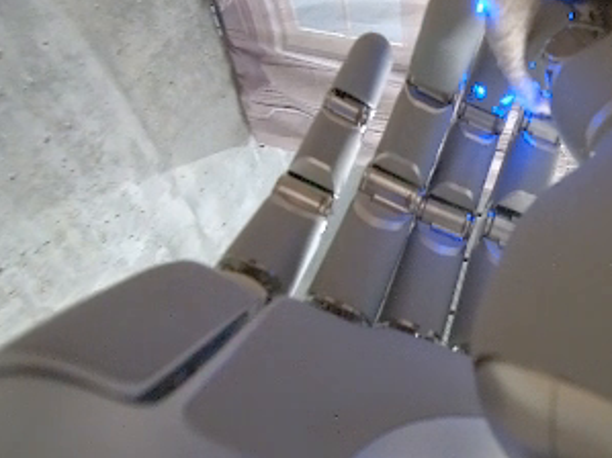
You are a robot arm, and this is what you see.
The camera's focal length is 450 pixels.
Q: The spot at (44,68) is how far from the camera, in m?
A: That's 0.640 m.
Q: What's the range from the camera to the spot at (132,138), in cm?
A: 77.1 cm, roughly.
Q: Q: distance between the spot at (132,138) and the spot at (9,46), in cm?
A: About 18.9 cm.
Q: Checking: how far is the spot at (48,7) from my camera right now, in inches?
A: Approximately 24.8 in.
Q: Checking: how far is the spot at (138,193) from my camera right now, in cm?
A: I'd say 80.4 cm.
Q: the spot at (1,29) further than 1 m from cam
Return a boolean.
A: False
